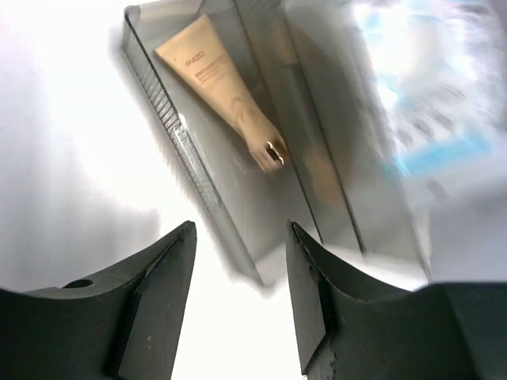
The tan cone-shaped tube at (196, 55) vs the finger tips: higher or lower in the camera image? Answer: higher
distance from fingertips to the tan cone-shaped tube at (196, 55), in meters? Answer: 0.190 metres
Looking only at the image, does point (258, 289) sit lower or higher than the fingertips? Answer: lower
